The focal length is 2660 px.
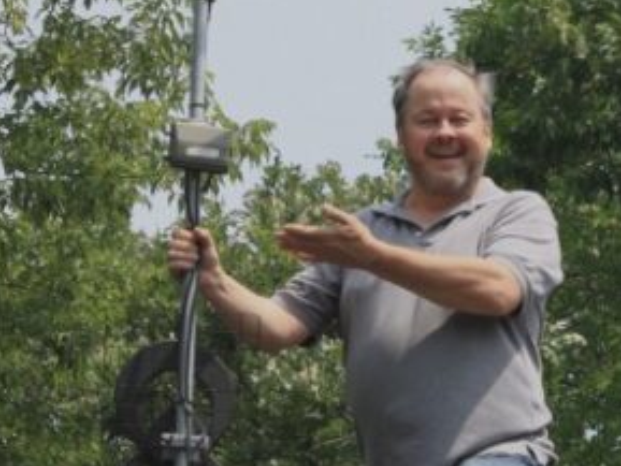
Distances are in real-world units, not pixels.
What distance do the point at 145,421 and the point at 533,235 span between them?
2.09 metres

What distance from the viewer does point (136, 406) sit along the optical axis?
20.8 ft

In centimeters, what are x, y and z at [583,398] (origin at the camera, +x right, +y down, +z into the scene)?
(226, 137, 2198)

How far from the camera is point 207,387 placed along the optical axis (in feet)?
20.4

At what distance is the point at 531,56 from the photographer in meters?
16.1

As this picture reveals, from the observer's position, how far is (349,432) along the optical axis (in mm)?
22237

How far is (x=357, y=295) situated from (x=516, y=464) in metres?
0.43

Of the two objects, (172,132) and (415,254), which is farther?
(172,132)

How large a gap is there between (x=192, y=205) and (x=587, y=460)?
1651cm

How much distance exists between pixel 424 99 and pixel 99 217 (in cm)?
1324

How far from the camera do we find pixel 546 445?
4.38 metres

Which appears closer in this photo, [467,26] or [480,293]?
[480,293]

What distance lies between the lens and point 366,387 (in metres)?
4.36

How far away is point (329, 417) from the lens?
23.1 m

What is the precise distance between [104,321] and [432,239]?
14.0 meters

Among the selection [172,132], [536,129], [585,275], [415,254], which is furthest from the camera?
[585,275]

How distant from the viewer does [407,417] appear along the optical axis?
430 cm

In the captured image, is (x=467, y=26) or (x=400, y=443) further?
(x=467, y=26)

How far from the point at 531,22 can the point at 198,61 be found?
9.60m

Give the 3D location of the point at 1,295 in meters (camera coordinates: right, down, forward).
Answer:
(-2.03, 0.41, 17.54)

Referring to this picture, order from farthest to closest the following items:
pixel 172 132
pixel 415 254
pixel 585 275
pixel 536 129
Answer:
pixel 585 275, pixel 536 129, pixel 172 132, pixel 415 254

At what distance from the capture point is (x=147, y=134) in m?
17.8

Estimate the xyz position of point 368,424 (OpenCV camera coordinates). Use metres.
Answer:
(0.10, 0.31, 4.36)
